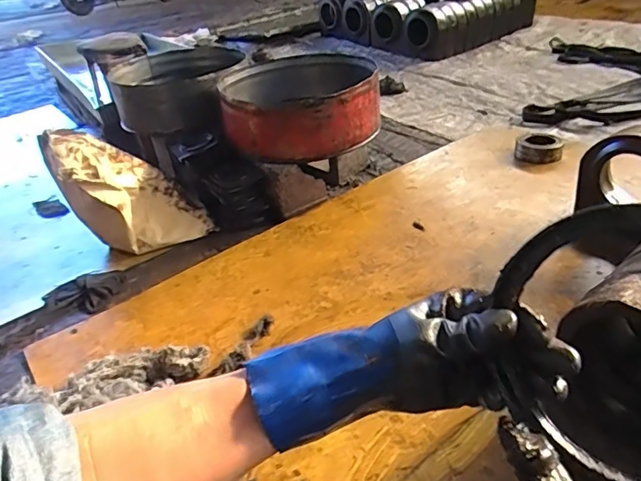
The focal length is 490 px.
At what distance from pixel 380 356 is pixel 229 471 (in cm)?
14.1

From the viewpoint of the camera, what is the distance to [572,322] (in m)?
0.88

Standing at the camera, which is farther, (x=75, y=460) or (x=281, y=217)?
(x=281, y=217)

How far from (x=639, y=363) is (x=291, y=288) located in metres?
0.84

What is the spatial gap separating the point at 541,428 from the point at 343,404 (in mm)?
146

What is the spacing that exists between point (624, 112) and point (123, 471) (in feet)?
8.42

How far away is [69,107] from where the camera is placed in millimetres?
2567

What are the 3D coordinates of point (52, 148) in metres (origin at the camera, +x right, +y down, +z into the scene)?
(-0.700, -0.240, 1.269)

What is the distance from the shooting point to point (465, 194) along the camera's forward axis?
68.18 inches

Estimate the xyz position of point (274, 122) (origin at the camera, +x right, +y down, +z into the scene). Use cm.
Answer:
(-14.1, -36.2, 149.0)

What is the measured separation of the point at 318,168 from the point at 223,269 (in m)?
0.56

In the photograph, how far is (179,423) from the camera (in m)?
0.35

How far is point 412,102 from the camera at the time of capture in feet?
8.20

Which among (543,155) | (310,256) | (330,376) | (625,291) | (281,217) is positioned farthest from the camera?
(543,155)

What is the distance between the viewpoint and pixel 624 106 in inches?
91.57

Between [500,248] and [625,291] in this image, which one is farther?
[500,248]

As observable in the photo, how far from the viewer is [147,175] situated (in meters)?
1.55

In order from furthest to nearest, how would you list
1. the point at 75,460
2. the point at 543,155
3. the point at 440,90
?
1. the point at 440,90
2. the point at 543,155
3. the point at 75,460

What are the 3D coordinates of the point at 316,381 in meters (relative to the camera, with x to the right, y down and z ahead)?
(-0.003, 0.107, 0.370)

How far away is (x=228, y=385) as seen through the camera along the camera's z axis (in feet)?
1.24

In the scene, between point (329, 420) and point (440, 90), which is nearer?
point (329, 420)

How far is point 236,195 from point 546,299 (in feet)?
3.23

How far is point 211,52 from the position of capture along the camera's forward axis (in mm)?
2083
